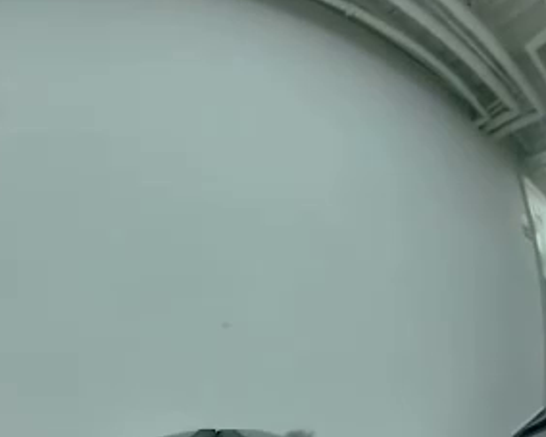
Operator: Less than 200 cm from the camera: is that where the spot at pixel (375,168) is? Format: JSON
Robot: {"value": true}
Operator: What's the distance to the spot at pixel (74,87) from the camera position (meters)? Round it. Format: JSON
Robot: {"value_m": 0.69}
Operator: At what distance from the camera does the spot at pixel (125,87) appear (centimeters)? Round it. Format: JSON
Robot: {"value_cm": 77}
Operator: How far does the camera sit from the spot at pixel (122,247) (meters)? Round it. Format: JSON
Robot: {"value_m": 0.60}
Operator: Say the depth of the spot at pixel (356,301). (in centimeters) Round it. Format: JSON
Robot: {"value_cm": 88}
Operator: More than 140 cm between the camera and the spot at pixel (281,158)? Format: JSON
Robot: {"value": false}
